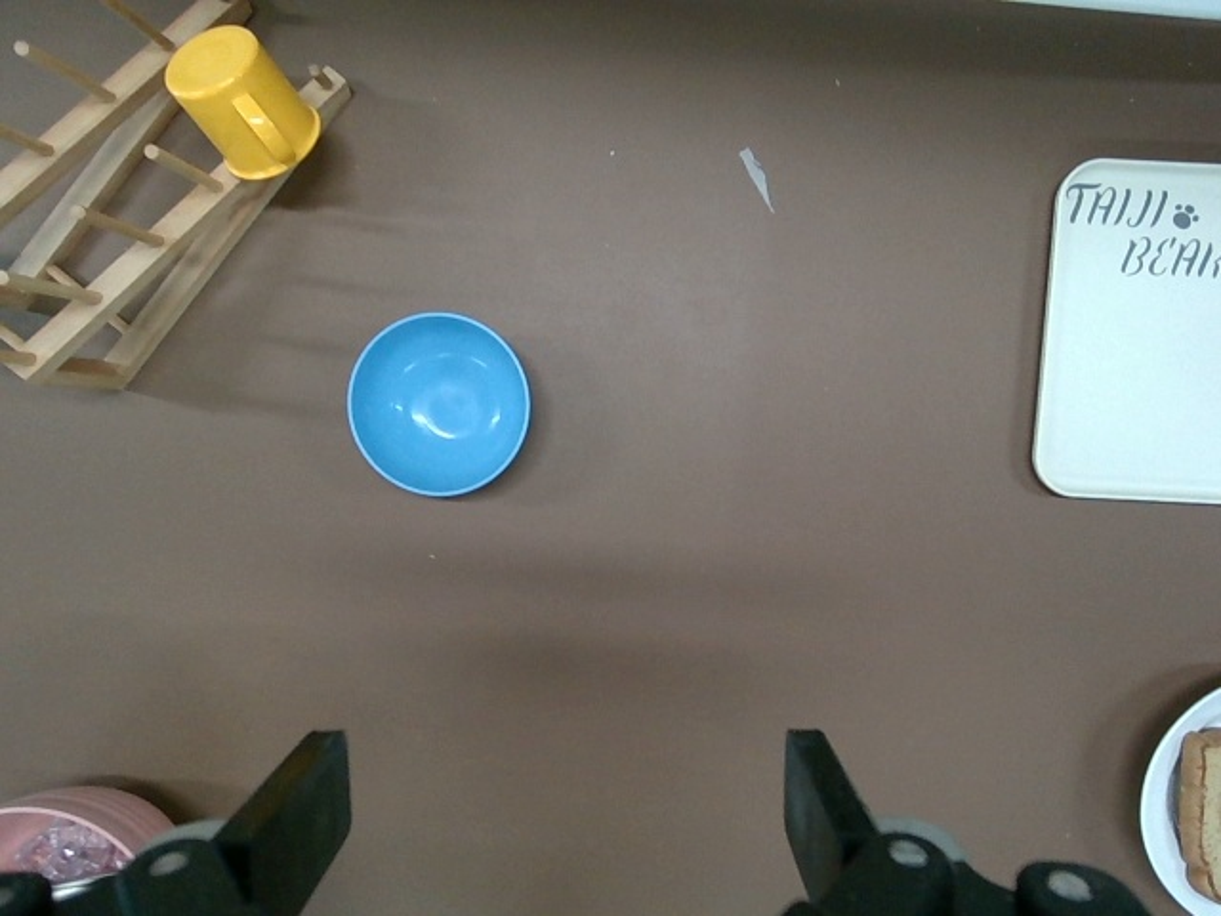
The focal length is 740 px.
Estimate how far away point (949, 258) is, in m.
0.583
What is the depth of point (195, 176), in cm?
50.3
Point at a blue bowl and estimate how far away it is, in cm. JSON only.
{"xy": [439, 392], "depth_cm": 57.8}
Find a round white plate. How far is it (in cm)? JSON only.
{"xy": [1158, 834], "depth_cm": 58.2}
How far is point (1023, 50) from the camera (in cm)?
57.4
